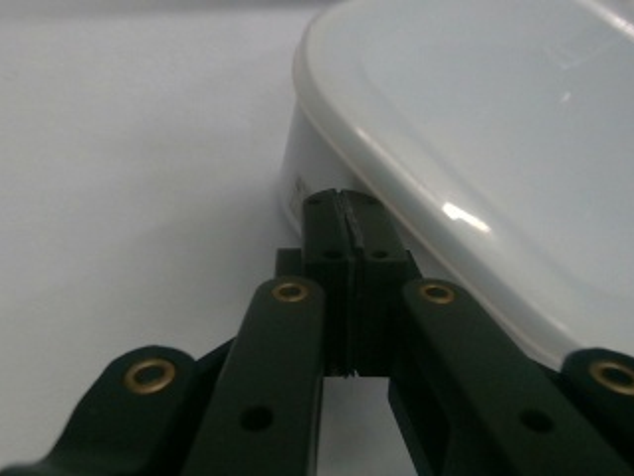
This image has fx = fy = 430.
Of point column 197, row 292 and point column 161, row 96, the one with the larger depth is point column 161, row 96.
Seen from the camera, point column 111, row 316 lies at a depth of 122 mm.
Measured in 3D, the distance from point column 246, row 167 to point column 86, row 280 is 66 mm.
Point column 246, row 167 is at a depth of 157 mm.
Point column 169, row 189 sits 146 mm from the camera.
Measured from the camera, point column 86, row 280 is 125 mm away.
